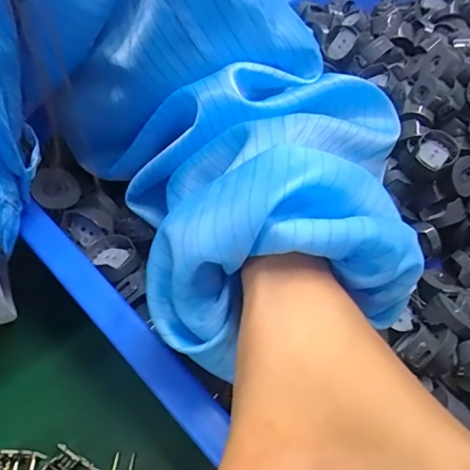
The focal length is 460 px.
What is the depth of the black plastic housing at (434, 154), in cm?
28.5
